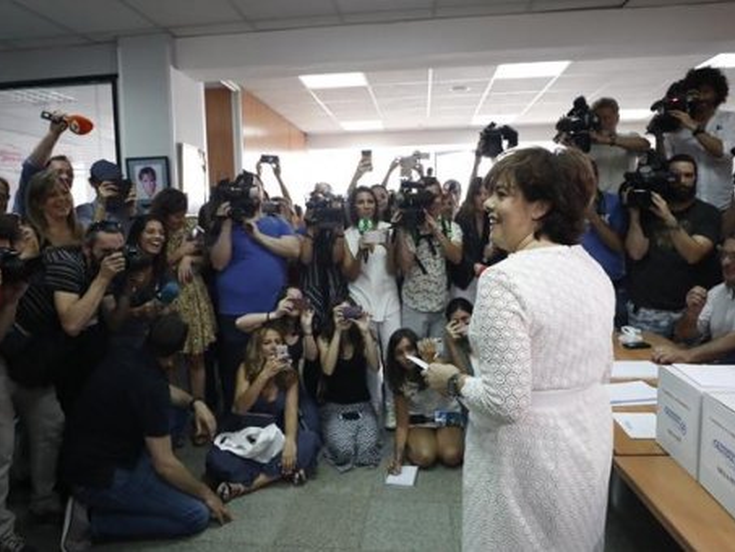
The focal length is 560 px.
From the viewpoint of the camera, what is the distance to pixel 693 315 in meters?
2.51

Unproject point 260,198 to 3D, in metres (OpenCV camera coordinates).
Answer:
(-0.60, -0.43, 3.13)

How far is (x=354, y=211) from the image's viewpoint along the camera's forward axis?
327 cm

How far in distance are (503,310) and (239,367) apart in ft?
6.77

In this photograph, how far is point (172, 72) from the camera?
4.46 m

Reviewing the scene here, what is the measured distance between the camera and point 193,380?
311 centimetres

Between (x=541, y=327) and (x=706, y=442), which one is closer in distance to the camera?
(x=541, y=327)

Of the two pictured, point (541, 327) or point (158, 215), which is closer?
point (541, 327)

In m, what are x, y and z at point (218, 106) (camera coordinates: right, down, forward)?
(-1.61, -1.83, 6.02)

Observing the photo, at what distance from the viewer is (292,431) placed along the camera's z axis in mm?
2679

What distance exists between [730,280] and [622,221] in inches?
26.9

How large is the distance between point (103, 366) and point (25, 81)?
12.0 feet

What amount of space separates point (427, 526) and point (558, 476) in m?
1.29

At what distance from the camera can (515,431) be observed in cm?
110

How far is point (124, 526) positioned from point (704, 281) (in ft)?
8.89

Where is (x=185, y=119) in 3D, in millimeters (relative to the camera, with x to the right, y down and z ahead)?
(-1528, -1315, 4693)

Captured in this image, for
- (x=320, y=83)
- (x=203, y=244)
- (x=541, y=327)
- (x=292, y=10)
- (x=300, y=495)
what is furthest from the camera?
(x=320, y=83)

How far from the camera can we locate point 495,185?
1131 millimetres

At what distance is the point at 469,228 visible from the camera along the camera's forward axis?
10.4ft

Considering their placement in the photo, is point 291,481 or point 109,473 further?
point 291,481

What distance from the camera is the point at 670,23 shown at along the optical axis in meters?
4.04

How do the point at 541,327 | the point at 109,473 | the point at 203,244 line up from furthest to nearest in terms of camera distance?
1. the point at 203,244
2. the point at 109,473
3. the point at 541,327

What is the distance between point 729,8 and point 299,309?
12.4ft
